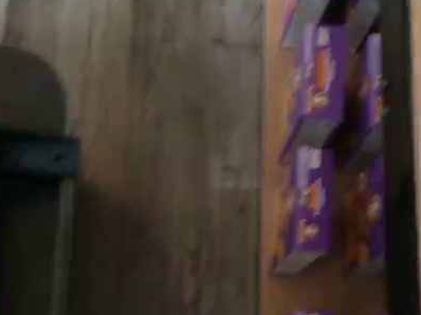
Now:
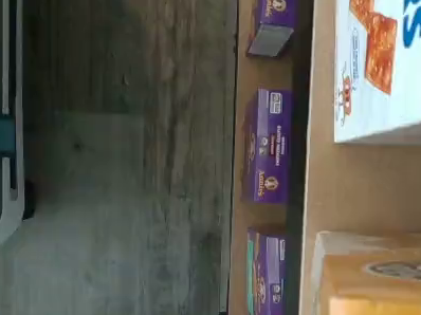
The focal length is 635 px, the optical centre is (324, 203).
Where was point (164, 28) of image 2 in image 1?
[187, 253]
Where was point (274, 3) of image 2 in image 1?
[306, 233]
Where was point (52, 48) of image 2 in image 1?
[78, 280]
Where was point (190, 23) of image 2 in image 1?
[212, 247]
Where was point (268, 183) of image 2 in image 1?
out of view
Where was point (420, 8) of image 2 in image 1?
out of view
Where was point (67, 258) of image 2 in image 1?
out of view
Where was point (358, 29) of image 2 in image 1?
out of view
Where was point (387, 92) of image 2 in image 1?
out of view
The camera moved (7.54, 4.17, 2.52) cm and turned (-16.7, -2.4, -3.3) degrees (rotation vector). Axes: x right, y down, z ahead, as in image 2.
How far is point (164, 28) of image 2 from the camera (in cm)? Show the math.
In image 1: (187, 253)
Lens distortion: small
Corrected for the turn = (187, 253) rotated by (16.7, 2.4, 3.3) degrees = (215, 59)
Shift in x = 215 - 164 = 51 px
Pixels from centre = 215 - 324 = -109 px
Depth = (focal length · move right - pixels from centre · move ahead) / shift = (635 · 7.54 - (-109) · 2.52) / 51 = (4787.9 - (-274.68)) / 51 = 5062.58 / 51 = 99.3 cm
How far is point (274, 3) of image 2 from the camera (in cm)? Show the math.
In image 1: (306, 233)
Lens distortion: small
Corrected for the turn = (306, 233) rotated by (16.7, 2.4, 3.3) degrees = (336, 44)
Shift in x = 336 - 274 = 62 px
Pixels from centre = 336 - 324 = 12 px
Depth = (focal length · move right - pixels from centre · move ahead) / shift = (635 · 7.54 - 12 · 2.52) / 62 = (4787.9 - 30.24) / 62 = 4757.66 / 62 = 76.7 cm
